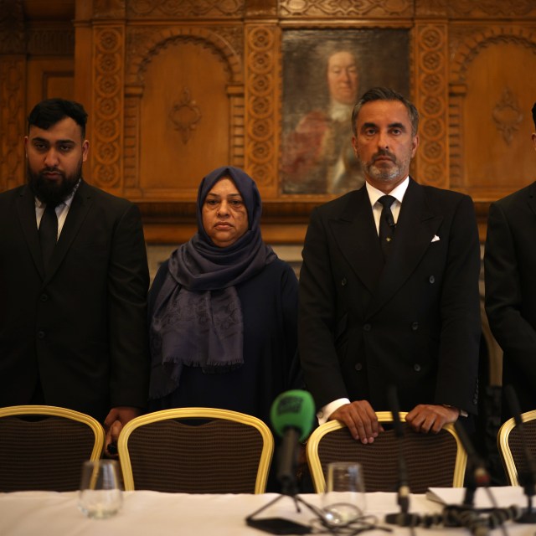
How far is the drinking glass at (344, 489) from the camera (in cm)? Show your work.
Edges: (343, 461), (343, 524)
Real size across the line of sight ≈ 12.7 cm
Size in pixels = 524 - 461 = 63 px
Focal length ≈ 790 px
Distance from the camera = focal length * real size / size in pixels = 790 * 12.7 / 63 = 159.3 cm
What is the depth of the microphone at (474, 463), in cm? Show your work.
Edges: (460, 420), (470, 507)
Real size across the line of sight ≈ 16.7 cm
Size in pixels = sqrt((470 - 460)^2 + (507 - 420)^2) = 88 px
Distance from the camera = focal length * real size / size in pixels = 790 * 16.7 / 88 = 149.9 cm
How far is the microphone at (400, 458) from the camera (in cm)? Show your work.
Edges: (393, 386), (405, 514)
Real size across the line of sight ≈ 25.6 cm
Size in pixels = sqrt((405 - 393)^2 + (514 - 386)^2) = 129 px
Distance from the camera = focal length * real size / size in pixels = 790 * 25.6 / 129 = 156.8 cm
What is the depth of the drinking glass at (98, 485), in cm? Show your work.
Edges: (101, 459), (101, 518)
Real size across the line of sight ≈ 12.6 cm
Size in pixels = 518 - 459 = 59 px
Distance from the camera = focal length * real size / size in pixels = 790 * 12.6 / 59 = 168.7 cm
